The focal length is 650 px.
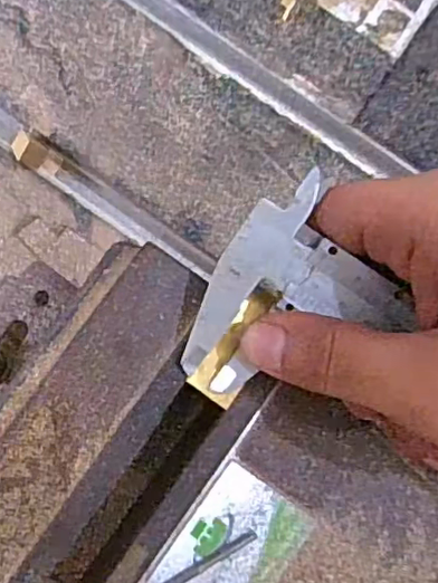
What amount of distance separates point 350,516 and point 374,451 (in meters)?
0.023

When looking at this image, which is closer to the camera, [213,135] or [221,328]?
[221,328]

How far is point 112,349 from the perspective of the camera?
215 mm

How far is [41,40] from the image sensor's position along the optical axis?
33.1 centimetres

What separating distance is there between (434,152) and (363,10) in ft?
0.278

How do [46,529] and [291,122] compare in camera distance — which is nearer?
[46,529]

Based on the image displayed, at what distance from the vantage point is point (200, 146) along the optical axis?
13.37 inches

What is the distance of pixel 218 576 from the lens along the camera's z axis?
0.211 m

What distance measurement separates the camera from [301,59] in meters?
0.360

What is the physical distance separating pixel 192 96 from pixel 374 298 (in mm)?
181

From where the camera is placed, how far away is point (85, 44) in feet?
1.105

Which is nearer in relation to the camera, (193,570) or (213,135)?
(193,570)

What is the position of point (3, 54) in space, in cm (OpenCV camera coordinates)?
(-11.1, -12.2, 32.5)

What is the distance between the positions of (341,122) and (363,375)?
8.27 inches

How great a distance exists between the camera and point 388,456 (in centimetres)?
22.8

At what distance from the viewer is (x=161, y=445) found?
0.211 meters

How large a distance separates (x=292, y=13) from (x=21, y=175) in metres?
0.166

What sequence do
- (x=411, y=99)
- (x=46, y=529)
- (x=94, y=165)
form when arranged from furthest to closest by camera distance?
(x=411, y=99), (x=94, y=165), (x=46, y=529)

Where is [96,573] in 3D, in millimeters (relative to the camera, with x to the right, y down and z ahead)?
(-39, 91, 201)

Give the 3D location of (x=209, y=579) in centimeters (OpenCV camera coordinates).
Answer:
(-0.4, 9.5, 21.0)

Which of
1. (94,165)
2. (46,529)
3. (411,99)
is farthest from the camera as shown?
(411,99)

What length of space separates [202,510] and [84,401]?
53mm

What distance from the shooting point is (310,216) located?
20.7 cm
